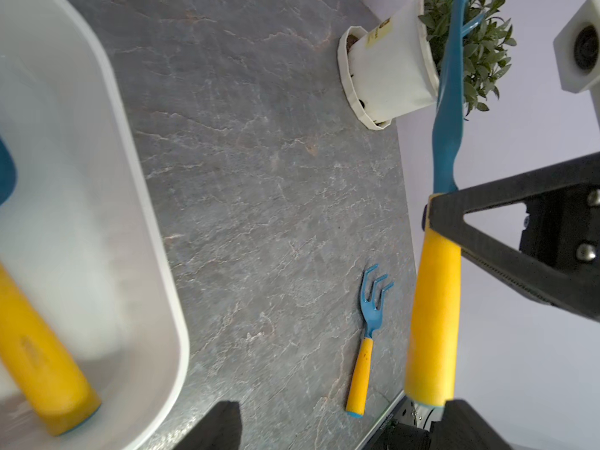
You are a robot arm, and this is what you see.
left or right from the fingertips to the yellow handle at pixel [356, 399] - Right.
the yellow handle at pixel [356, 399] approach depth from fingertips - 20.4 centimeters.
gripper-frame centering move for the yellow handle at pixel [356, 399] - 2.8 centimeters to the right and 25.7 centimeters down.
